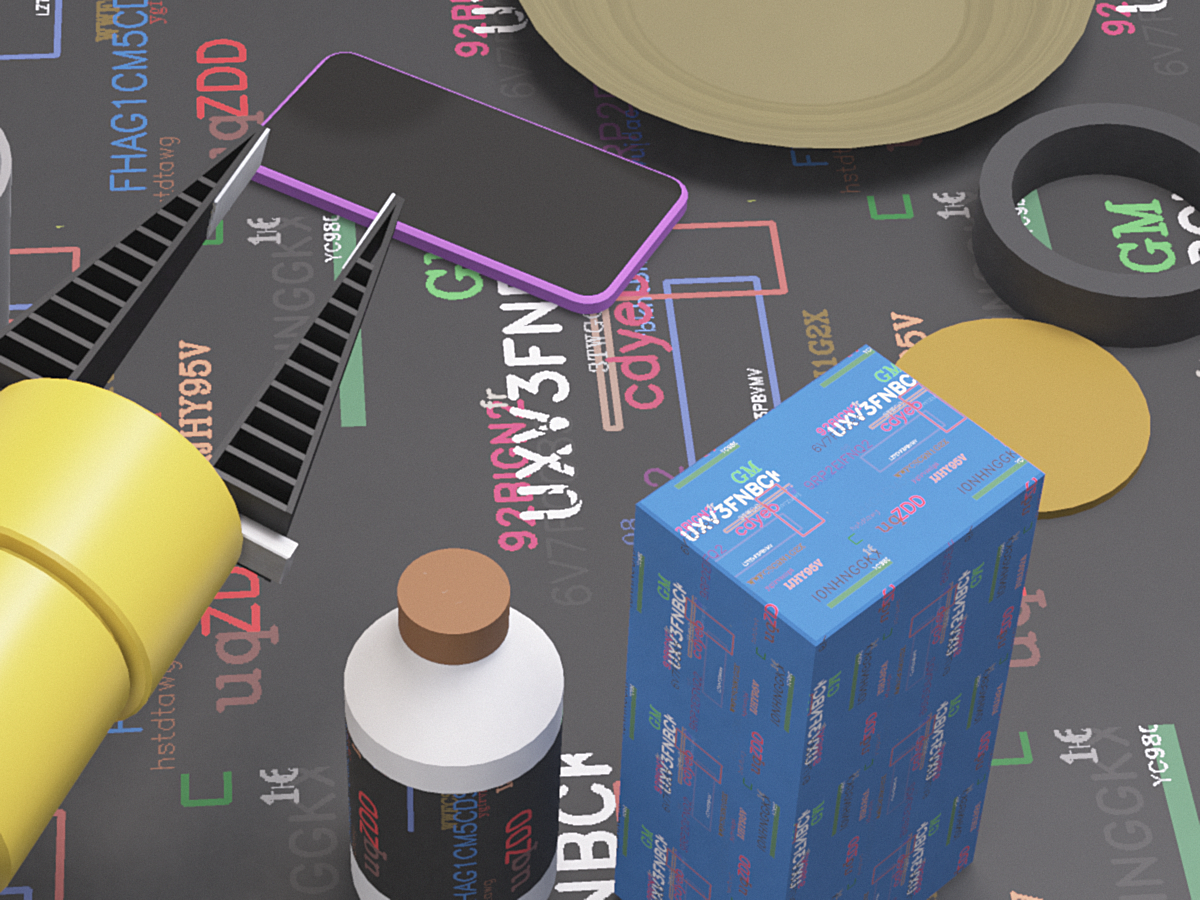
> depth of the spot at pixel column 941, row 187
Use millimetres.
1193 mm
> I need to know: is the spot at pixel column 1173, row 648 over 2000 mm from the camera?
no
> please estimate depth for the box seen at column 822, row 649
Use millimetres.
832 mm
> Depth-wise, the phone seen at column 470, row 182 or the bottle seen at column 454, row 741: which comes first?
the bottle
> What is the depth value of the spot at pixel column 468, row 131? Use millimetres.
1194 mm
> What is the depth value of the spot at pixel column 307, row 547? Use millimetres.
1069 mm
> I wonder if the spot at pixel column 882, row 59 is further away from the camera than the spot at pixel column 1122, row 692.
yes
